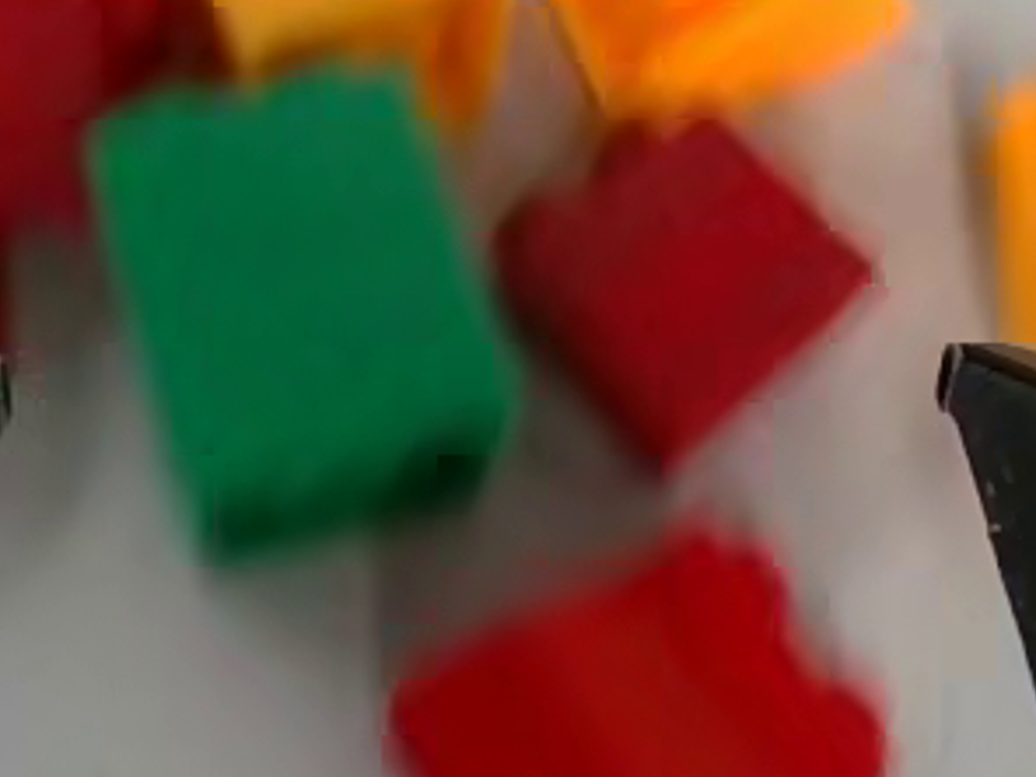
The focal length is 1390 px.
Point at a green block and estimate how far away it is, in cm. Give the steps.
Position in the image: (309, 306)
Opposite edges: (241, 91), (377, 518)
Span in pixels = sqrt((377 - 241)**2 + (518 - 91)**2) = 448 px
Physical span ~ 4.2 cm
Distance from the camera = focal length * physical span / span in pixels = 1390 * 4.2 / 448 = 13.0 cm
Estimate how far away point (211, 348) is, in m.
0.12
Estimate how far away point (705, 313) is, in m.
0.14
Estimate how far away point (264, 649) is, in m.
0.13
